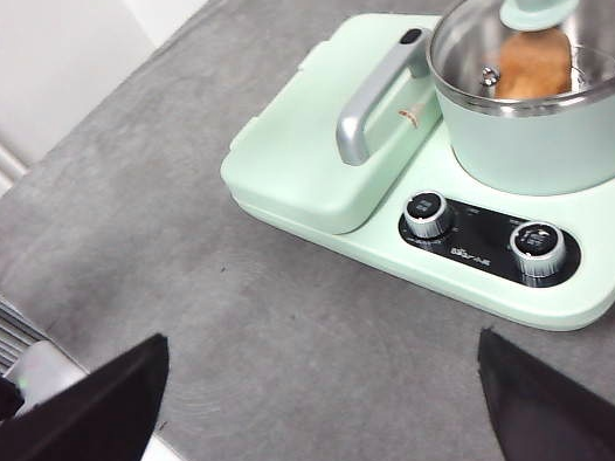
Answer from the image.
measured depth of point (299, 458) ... 40 centimetres
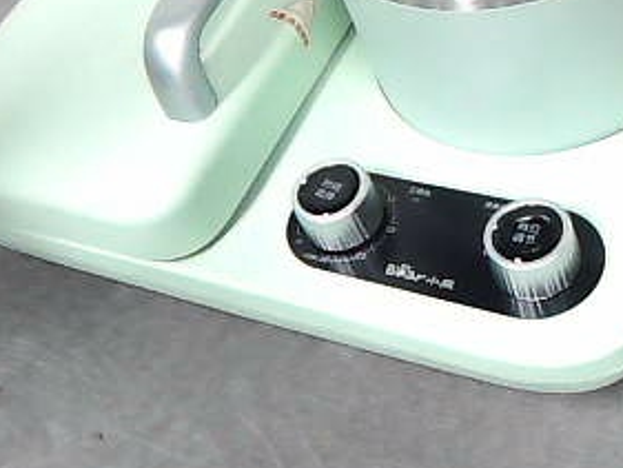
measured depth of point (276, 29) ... 45 centimetres
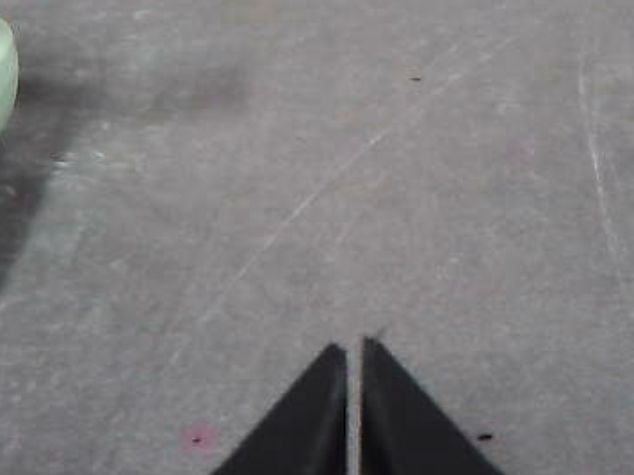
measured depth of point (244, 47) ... 48 centimetres
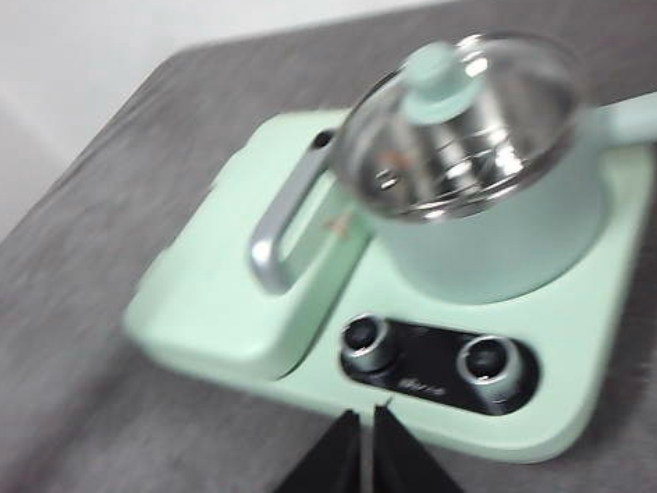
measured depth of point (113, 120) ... 104 centimetres
